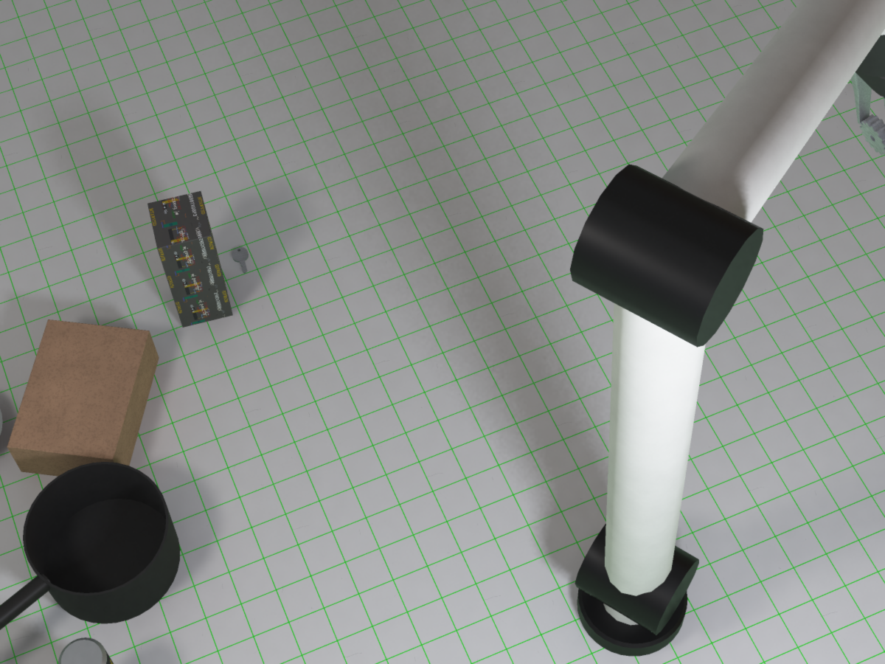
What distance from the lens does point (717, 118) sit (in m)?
1.24

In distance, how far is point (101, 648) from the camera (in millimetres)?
1741

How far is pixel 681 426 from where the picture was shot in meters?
1.36

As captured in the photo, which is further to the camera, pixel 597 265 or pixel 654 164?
pixel 654 164

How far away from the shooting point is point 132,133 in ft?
7.49

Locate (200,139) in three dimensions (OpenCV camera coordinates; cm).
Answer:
(-34.4, -27.4, 227.2)

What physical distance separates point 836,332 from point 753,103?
895 mm

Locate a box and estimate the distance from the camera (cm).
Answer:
[83,398], 197.8 cm

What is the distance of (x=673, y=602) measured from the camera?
177.8 centimetres

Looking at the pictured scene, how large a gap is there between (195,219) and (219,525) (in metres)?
0.38

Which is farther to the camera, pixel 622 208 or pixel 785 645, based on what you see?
pixel 785 645

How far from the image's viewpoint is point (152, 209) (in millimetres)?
1981

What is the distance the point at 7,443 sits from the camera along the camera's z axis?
202.7 centimetres

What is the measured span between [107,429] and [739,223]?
105.3 centimetres

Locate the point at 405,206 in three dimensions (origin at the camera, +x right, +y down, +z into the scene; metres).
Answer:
(-0.050, -0.173, 2.200)

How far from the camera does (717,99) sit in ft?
7.49

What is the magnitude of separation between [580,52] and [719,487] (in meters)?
0.72

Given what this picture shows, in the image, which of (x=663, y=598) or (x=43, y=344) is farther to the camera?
(x=43, y=344)
